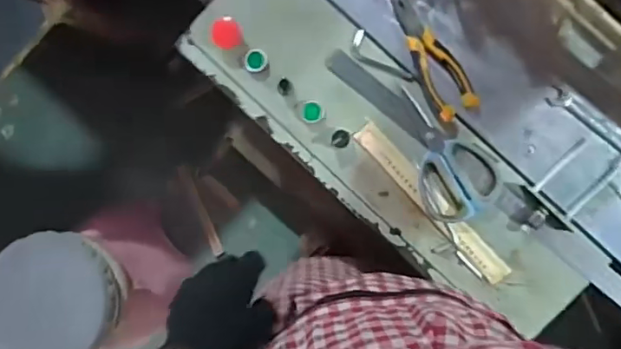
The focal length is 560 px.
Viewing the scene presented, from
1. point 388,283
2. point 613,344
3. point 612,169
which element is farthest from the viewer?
point 613,344

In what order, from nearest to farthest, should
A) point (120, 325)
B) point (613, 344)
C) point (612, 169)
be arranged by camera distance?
point (612, 169) < point (120, 325) < point (613, 344)

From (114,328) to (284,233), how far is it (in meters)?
0.437

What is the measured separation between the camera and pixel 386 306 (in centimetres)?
51.9

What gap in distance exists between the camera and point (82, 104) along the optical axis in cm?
131.6

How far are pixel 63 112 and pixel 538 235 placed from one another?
108.5 centimetres

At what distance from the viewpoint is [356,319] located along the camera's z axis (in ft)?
1.622

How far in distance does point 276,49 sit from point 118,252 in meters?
0.769

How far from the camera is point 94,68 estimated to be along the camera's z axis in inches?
50.12

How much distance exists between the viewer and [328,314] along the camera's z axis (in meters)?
0.515

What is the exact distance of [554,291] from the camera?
694mm

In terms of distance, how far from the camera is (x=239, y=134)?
1215mm

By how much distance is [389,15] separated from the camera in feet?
2.304

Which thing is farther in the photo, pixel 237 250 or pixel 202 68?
pixel 237 250

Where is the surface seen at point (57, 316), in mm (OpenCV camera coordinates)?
(-527, 296, 1165)

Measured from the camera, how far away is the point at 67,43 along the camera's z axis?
1.211 meters

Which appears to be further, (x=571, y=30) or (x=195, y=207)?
(x=195, y=207)

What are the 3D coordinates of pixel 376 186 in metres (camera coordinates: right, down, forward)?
(0.084, 0.015, 0.711)

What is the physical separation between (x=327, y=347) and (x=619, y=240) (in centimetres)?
42.3

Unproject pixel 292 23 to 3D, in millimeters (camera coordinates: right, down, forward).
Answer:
(-22, -190, 704)

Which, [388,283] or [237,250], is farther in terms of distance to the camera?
[237,250]

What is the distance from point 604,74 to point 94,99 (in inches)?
42.58

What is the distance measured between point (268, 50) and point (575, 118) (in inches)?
15.16
